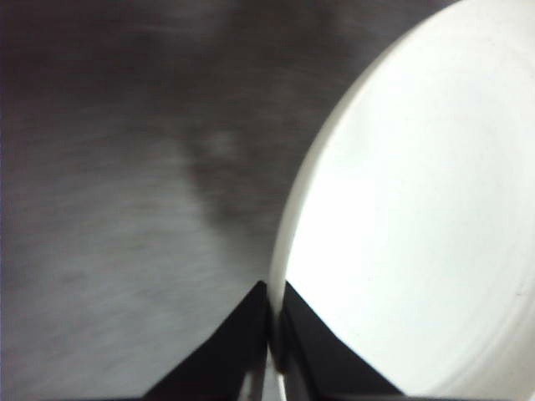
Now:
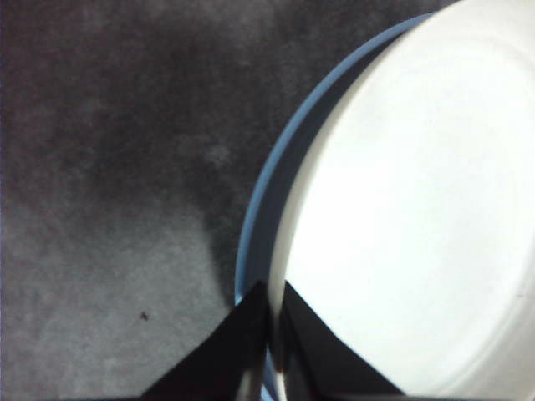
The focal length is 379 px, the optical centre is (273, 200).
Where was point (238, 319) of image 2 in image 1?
on the gripper
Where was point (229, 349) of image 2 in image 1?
on the gripper
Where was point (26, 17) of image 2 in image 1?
out of view
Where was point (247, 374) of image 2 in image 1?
on the gripper
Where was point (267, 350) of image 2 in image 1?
on the gripper
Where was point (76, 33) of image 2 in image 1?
out of view
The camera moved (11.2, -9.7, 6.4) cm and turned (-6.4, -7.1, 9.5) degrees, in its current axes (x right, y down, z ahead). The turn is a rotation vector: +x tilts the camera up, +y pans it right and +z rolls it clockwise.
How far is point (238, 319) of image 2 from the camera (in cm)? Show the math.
In image 1: it moves with the camera, so can't triangulate
Depth ≈ 9.5 cm
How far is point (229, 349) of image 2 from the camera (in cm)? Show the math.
In image 1: it moves with the camera, so can't triangulate
Depth ≈ 8.2 cm
